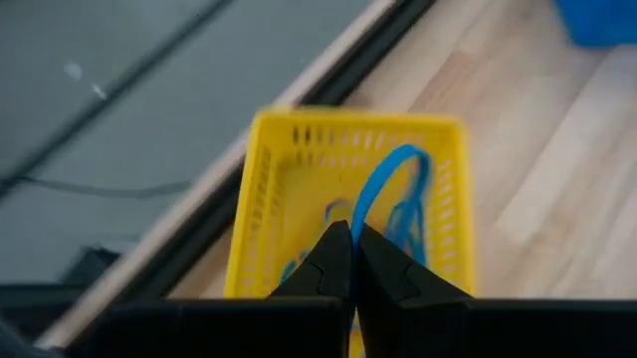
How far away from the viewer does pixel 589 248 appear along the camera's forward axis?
199mm

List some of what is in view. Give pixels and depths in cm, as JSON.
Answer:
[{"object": "basket", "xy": [347, 199], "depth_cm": 21.4}]

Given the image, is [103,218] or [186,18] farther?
[186,18]

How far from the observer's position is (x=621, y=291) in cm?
19.0

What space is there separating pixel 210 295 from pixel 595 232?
0.247m

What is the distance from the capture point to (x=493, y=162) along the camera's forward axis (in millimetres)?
220

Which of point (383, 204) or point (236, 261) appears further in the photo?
point (383, 204)

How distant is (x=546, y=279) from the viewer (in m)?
0.195

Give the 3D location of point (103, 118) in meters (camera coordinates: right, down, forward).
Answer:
(-0.819, -0.237, 1.198)

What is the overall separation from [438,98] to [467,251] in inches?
5.18

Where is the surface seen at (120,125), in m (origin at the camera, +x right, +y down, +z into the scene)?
(-0.741, -0.208, 1.183)

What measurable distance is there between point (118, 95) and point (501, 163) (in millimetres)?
1387

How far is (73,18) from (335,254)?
1.814m

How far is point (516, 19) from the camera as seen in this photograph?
0.257m

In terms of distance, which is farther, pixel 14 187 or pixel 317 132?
pixel 14 187

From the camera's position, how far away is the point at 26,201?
1.110 meters

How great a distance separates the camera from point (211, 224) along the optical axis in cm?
19.9

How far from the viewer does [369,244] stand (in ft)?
0.281
